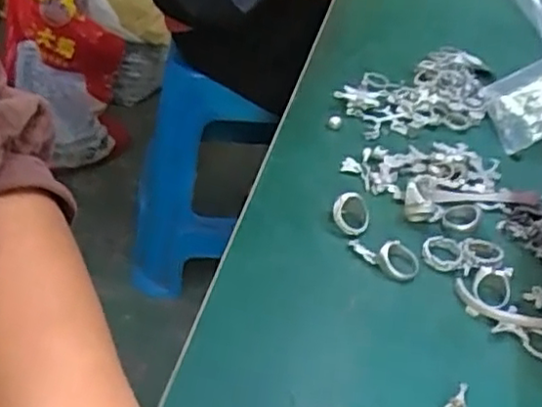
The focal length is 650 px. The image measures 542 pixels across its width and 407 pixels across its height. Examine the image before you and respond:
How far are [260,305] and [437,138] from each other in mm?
224

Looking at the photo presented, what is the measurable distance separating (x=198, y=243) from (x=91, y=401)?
1.010m

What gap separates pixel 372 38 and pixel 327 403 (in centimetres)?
43.7

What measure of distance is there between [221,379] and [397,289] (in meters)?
0.119

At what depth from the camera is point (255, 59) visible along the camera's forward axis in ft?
3.105

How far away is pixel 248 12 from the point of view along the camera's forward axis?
2.950 ft

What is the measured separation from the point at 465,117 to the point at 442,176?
0.096m

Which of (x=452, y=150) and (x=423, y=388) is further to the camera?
(x=452, y=150)

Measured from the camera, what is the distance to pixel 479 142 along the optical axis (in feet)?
1.656

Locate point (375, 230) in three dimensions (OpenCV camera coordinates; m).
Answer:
(0.066, 0.017, 0.413)

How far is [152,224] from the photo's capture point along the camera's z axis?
1.258 meters

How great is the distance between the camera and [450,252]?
39.8cm

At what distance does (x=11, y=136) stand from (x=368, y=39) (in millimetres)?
447

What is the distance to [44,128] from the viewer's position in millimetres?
304

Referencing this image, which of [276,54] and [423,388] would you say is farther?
[276,54]

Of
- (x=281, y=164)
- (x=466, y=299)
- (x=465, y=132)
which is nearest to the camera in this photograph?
(x=466, y=299)

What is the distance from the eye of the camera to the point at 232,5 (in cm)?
90.2

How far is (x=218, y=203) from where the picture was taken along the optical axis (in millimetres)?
1515

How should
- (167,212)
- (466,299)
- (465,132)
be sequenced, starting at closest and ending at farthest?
1. (466,299)
2. (465,132)
3. (167,212)

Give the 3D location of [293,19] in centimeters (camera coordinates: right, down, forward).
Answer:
(3.1, -25.2, 89.7)

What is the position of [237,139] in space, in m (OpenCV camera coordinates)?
(-0.072, -0.139, 1.422)

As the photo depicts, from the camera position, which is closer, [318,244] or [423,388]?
[423,388]

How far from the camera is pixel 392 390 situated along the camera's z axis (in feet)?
1.045
